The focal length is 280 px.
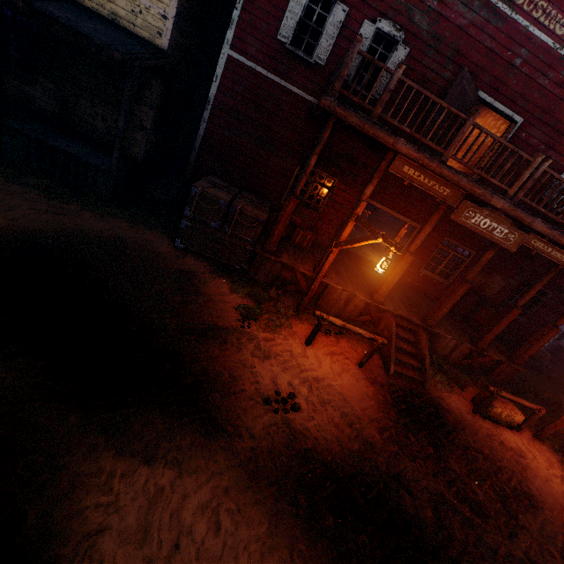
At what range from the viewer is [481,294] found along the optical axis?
37.8ft

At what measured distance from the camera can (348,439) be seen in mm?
5043

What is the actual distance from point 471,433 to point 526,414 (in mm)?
3882

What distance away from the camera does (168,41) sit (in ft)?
25.9

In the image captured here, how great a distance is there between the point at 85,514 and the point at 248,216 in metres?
6.45

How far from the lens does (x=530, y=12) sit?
297 inches

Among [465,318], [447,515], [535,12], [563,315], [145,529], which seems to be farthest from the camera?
[465,318]

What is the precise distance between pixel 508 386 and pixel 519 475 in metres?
4.49

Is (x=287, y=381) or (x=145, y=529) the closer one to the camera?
(x=145, y=529)

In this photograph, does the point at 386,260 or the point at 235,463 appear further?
the point at 386,260

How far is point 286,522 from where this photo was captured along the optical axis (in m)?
3.53

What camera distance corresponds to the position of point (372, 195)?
32.2 ft

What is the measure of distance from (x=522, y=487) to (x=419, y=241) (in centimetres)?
592

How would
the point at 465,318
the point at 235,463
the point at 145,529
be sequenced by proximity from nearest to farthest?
the point at 145,529 < the point at 235,463 < the point at 465,318

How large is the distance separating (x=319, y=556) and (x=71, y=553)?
2632 mm

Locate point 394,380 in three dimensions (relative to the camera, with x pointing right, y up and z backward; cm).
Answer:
(290, -254, -729)

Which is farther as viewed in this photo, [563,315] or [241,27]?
[563,315]

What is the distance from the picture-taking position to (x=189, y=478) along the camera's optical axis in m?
3.45

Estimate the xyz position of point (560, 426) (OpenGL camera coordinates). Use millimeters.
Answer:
(7588, -3944, -7672)

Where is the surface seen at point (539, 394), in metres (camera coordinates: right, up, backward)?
(9.50, -4.14, -10.39)

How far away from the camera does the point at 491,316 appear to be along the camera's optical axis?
10.4 meters

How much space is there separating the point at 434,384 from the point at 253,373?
572 cm

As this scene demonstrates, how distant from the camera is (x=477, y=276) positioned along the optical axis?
36.5 feet
